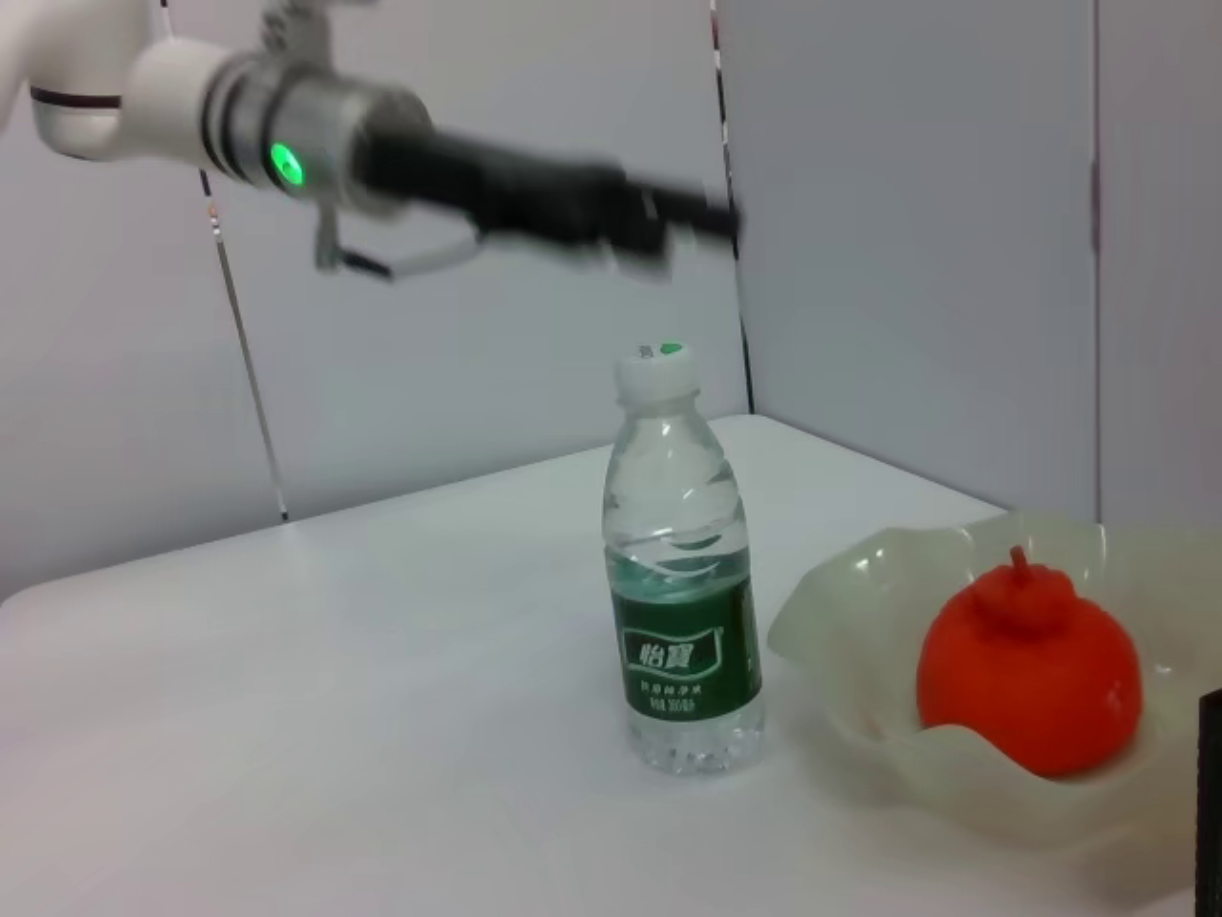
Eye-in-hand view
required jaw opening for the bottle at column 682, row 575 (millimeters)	59
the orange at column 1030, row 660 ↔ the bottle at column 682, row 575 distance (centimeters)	14
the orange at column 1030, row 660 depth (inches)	18
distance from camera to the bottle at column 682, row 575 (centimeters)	45
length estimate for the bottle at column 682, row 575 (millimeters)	176
